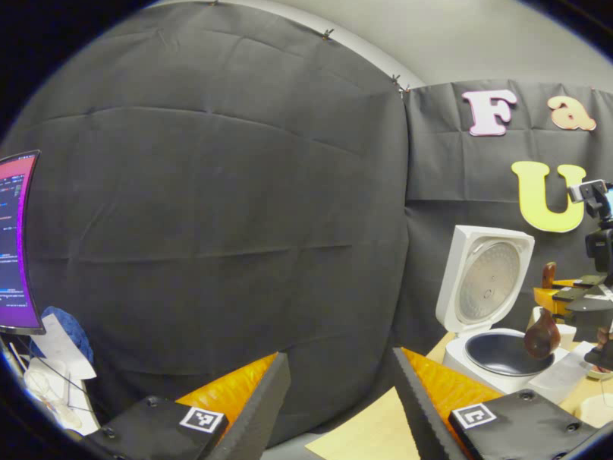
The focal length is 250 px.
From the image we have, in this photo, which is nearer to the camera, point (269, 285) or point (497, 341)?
point (497, 341)

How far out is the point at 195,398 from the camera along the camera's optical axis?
78 mm

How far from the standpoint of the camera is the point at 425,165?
1.088 metres

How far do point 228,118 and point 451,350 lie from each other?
838 millimetres

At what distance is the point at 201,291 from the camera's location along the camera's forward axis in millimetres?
559

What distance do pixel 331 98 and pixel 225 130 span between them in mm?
503

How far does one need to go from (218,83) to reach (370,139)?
700 mm

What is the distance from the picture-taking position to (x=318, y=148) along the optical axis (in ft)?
2.624

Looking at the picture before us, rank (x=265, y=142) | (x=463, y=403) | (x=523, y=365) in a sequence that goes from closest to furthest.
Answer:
(x=463, y=403)
(x=523, y=365)
(x=265, y=142)

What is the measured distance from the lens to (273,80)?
25.70 inches

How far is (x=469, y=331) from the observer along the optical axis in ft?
1.413

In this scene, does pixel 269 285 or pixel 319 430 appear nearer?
pixel 269 285

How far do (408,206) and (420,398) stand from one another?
3.884ft

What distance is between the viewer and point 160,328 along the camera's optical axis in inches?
19.06

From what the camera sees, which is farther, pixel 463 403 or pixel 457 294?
pixel 457 294

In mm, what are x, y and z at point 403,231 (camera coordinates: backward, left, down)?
(-1108, -467, 5)

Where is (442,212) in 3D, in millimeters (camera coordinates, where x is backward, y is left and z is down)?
(-992, -624, -106)

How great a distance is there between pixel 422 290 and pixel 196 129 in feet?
3.737

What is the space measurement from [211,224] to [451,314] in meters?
0.609

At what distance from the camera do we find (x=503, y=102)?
740mm

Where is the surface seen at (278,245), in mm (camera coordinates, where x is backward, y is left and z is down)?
(-710, 82, 51)

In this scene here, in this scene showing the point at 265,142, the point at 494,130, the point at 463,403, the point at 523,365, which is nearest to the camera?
the point at 463,403

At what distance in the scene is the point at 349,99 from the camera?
914 millimetres
